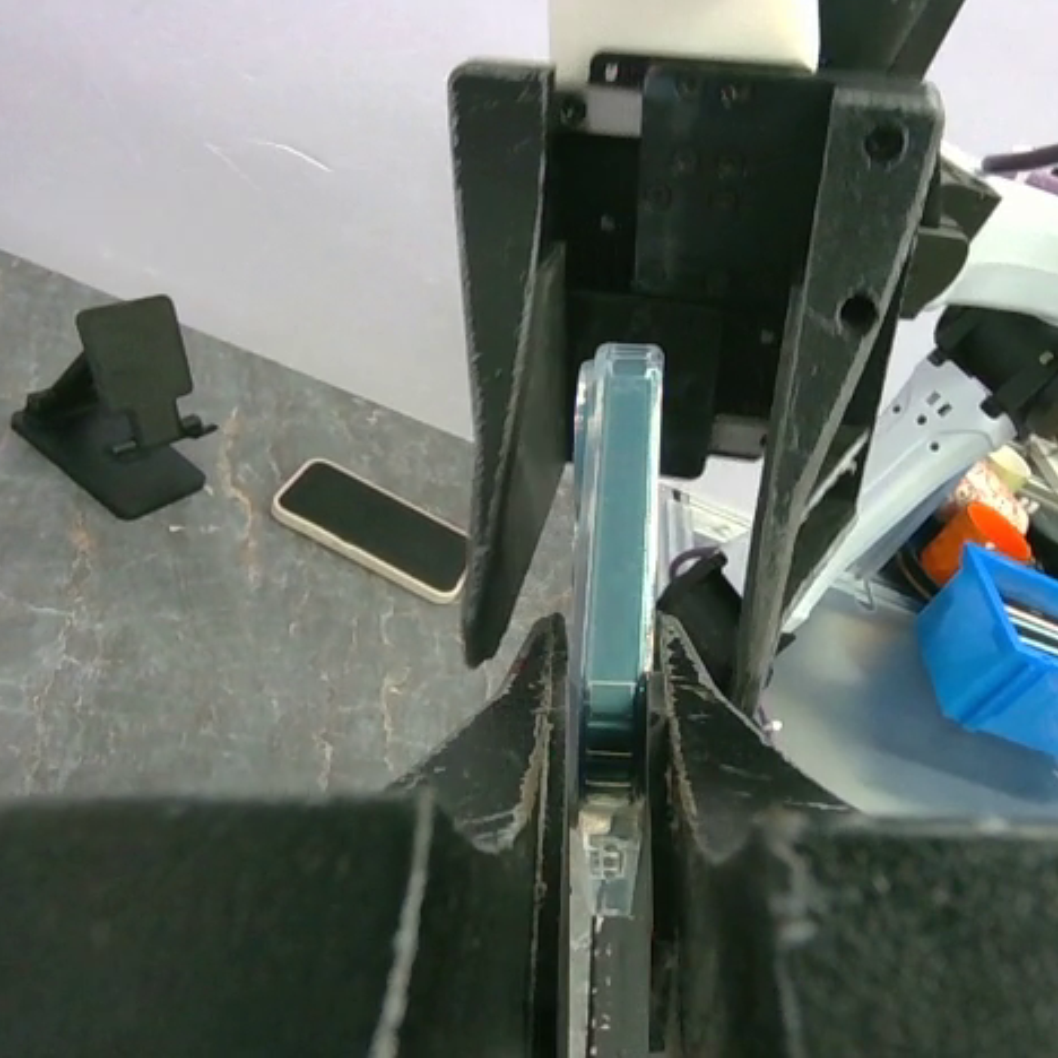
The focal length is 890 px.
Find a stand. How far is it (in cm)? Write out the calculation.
Position in the image: (129, 408)
Opposite edges: (77, 320), (143, 515)
Size in pixels = √((143 − 77)² + (515 − 320)²) = 206 px
Actual size ≈ 13.4 cm
Depth = focal length × actual size ÷ size in pixels = 890 × 13.4 ÷ 206 = 57.9 cm
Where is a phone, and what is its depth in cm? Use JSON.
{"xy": [326, 503], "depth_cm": 67.1}
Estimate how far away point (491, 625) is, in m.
0.18
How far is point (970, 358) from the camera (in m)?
0.53
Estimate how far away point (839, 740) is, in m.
0.76
